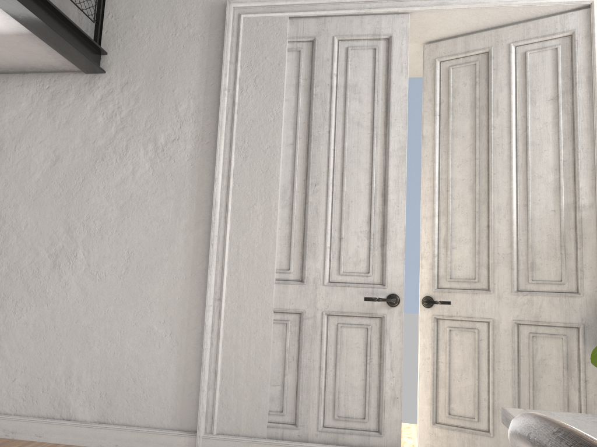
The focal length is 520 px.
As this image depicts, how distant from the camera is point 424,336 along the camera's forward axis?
3.39 m

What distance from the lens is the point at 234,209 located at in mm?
3291

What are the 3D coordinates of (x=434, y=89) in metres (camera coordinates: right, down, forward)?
(0.95, -0.96, 3.59)

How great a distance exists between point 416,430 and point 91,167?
3.07 meters

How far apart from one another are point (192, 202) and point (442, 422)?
6.97 feet

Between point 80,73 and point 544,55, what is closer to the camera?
point 544,55

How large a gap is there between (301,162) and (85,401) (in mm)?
2041

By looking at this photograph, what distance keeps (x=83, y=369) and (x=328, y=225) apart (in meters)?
1.81

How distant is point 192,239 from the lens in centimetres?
331

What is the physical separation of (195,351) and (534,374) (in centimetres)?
204

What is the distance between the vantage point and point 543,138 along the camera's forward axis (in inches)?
126

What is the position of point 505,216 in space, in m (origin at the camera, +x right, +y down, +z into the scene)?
(1.29, -0.07, 3.23)

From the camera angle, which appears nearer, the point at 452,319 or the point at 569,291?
the point at 569,291

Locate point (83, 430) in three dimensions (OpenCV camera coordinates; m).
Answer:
(-1.34, 1.27, 3.22)

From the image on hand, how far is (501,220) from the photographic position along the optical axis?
3234mm

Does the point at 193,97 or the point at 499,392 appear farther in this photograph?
the point at 193,97

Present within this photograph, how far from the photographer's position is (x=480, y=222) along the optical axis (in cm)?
332

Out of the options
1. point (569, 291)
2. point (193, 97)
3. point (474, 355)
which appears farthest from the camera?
point (193, 97)

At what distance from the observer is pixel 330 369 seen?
3.10 metres

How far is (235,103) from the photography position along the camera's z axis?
3.37m

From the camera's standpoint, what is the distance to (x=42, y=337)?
11.1ft

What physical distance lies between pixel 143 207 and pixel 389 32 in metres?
1.96

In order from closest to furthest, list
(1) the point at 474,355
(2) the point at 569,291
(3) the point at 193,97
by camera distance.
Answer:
(2) the point at 569,291 → (1) the point at 474,355 → (3) the point at 193,97
